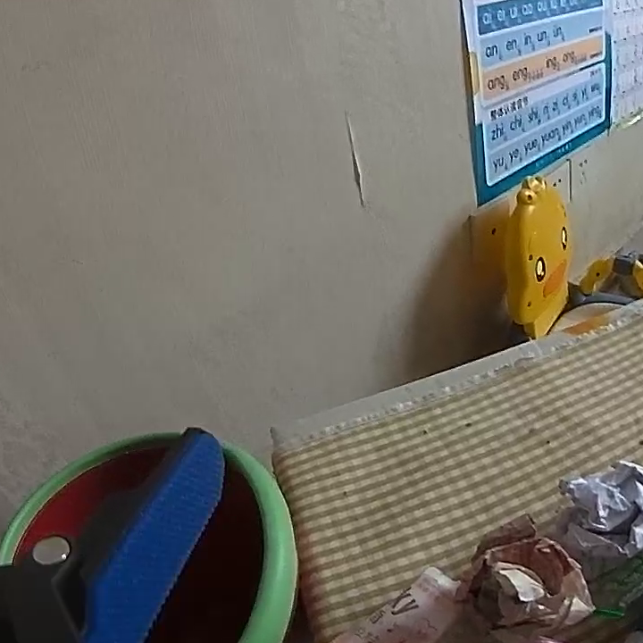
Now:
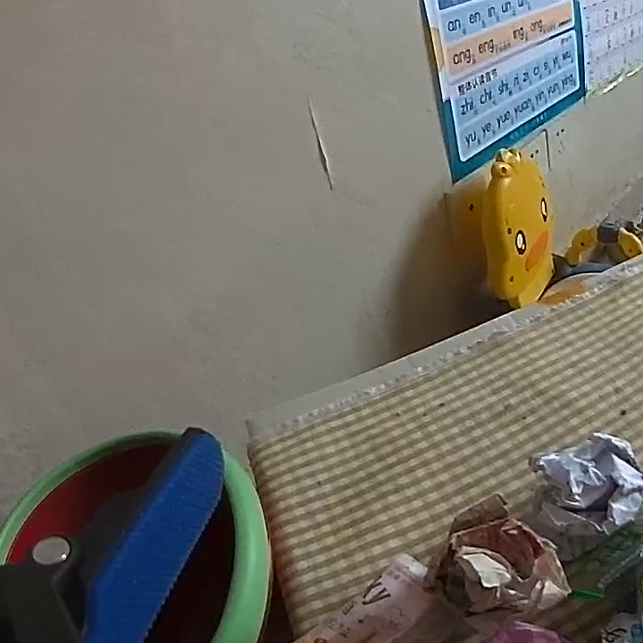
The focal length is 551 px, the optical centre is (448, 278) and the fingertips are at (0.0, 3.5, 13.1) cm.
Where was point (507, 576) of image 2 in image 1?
[540, 592]
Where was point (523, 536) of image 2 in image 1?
[555, 554]
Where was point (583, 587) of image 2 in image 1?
[603, 605]
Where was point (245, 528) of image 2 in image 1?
[274, 534]
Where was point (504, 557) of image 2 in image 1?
[536, 574]
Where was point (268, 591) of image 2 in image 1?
[293, 597]
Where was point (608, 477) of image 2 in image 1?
[632, 503]
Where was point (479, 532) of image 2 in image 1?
[512, 549]
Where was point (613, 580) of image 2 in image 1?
[634, 599]
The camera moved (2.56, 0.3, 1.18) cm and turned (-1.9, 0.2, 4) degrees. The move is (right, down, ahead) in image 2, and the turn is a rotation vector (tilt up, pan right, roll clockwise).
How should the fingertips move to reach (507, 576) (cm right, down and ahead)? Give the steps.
In image 1: (540, 592)
Lens distortion: too large to triangulate
Depth ≈ 21.5 cm
Right of the camera ≈ 2.6 cm
Down from the camera ≈ 13.1 cm
From the fingertips = (right, down, depth) - fingertips = (2.6, 13.1, 21.5) - (0.0, 3.5, 13.1) = (2.6, 9.6, 8.4) cm
Between the fingers? no
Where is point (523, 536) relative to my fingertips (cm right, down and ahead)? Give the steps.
In image 1: (555, 554)
Lens distortion: too large to triangulate
Depth ≈ 24.0 cm
Right of the camera ≈ 3.6 cm
Down from the camera ≈ 12.3 cm
From the fingertips = (right, down, depth) - fingertips = (3.6, 12.3, 24.0) - (0.0, 3.5, 13.1) = (3.6, 8.8, 10.9) cm
Between the fingers? no
